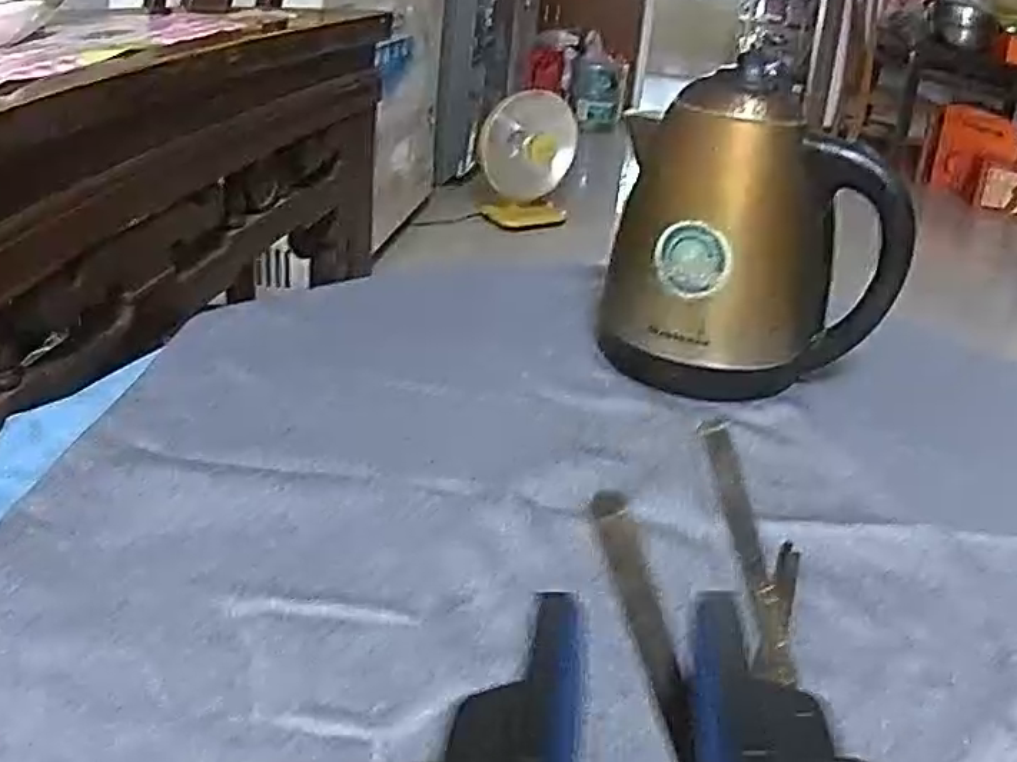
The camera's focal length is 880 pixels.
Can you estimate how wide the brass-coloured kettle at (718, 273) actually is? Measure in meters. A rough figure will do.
0.20 m.
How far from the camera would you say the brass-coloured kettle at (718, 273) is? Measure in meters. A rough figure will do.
0.57 m.
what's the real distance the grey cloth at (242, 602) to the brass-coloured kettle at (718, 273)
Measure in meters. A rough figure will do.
0.35 m.
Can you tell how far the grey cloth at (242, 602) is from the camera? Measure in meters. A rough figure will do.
0.37 m.
